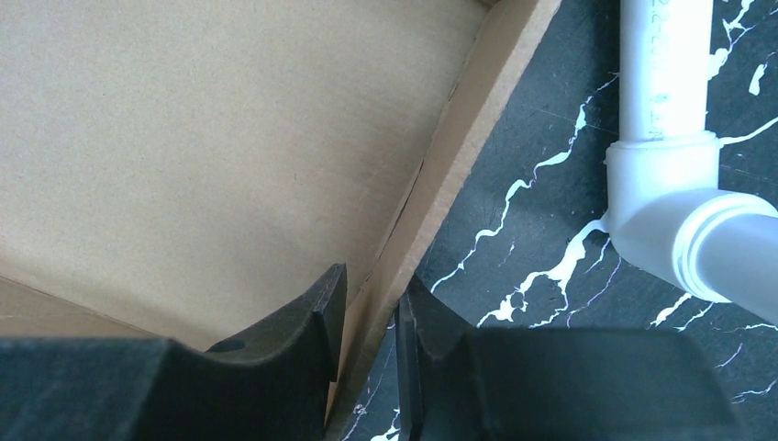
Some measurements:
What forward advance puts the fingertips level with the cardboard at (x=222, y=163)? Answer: 40 mm.
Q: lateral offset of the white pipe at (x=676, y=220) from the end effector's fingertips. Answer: Right 95 mm.
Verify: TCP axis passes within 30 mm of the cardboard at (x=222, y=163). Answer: No.
